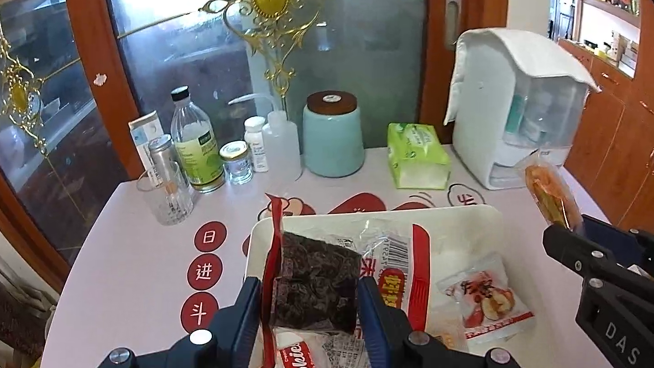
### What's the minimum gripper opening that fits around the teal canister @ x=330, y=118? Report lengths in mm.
For the teal canister @ x=330, y=118, the width is 101mm.

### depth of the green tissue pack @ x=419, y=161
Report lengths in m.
The green tissue pack @ x=419, y=161 is at a depth of 0.433m.

